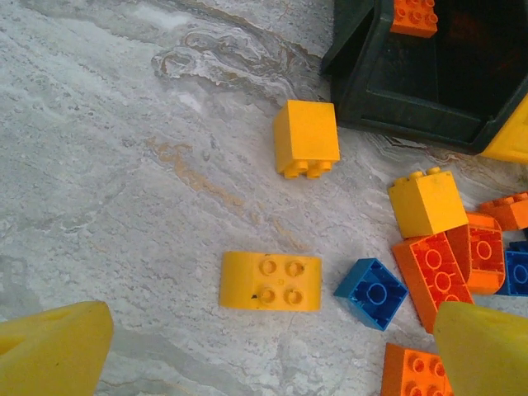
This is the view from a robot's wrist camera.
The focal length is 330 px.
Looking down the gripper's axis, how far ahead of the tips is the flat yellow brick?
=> roughly 77 millimetres
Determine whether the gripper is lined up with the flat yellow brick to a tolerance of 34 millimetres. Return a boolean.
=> false
